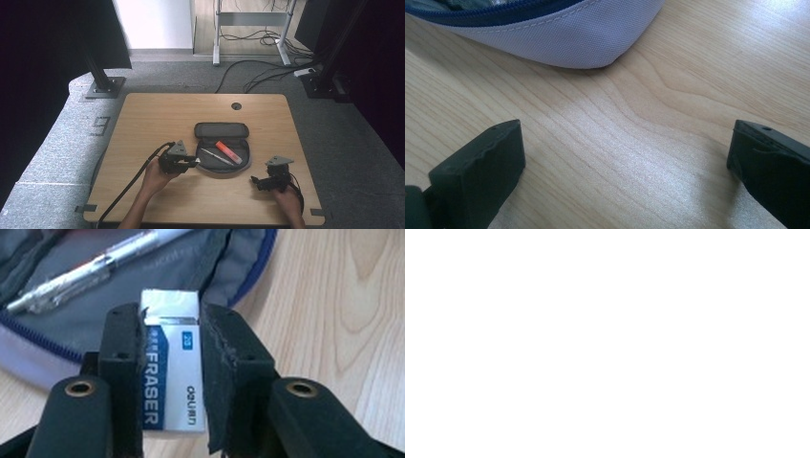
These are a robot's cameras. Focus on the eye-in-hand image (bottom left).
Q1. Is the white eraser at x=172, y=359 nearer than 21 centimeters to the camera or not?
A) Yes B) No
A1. A

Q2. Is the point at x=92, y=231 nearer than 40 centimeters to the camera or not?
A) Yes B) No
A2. A

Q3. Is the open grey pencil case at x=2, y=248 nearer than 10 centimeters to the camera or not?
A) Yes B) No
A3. B

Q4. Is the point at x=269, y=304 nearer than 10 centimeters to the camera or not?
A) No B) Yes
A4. A

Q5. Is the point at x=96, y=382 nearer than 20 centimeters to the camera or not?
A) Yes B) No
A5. A

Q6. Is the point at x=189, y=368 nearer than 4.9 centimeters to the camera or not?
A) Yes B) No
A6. B

